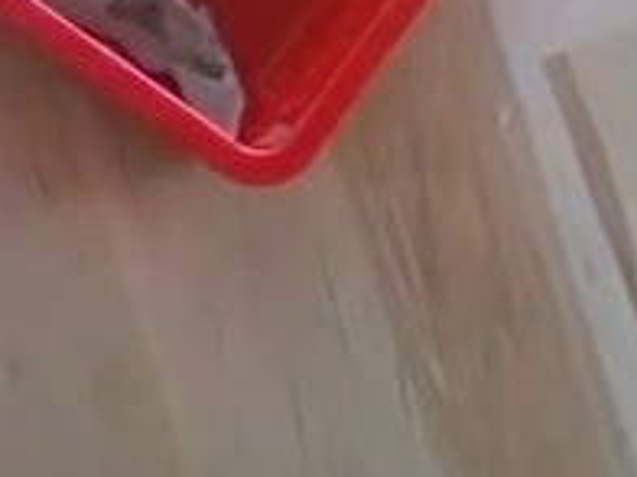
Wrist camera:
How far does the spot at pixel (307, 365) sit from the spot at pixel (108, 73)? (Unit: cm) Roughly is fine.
About 8 cm.
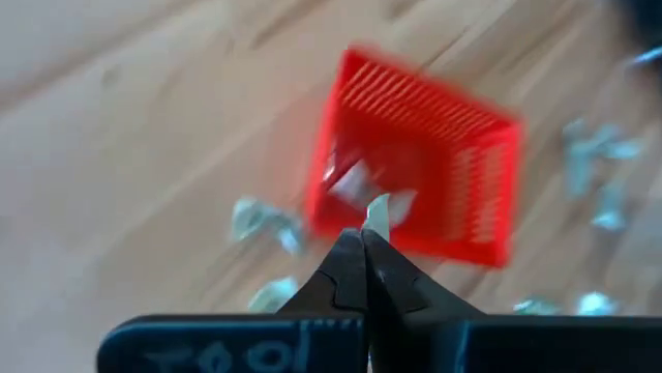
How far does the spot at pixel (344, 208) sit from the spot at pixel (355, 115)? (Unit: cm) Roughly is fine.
About 7 cm.
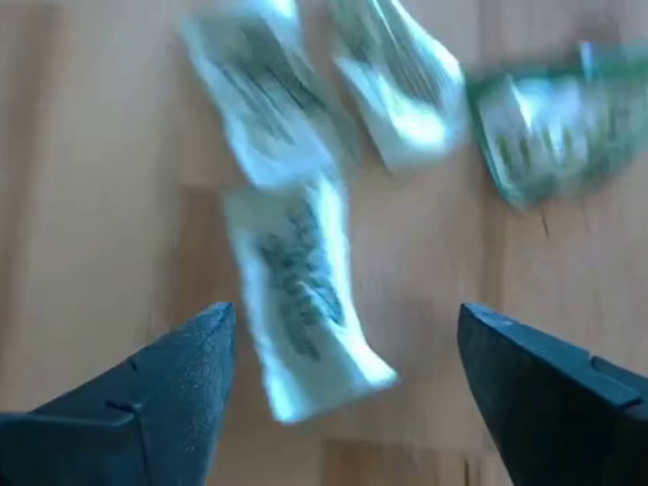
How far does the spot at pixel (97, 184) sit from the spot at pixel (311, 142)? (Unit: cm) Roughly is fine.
About 6 cm.
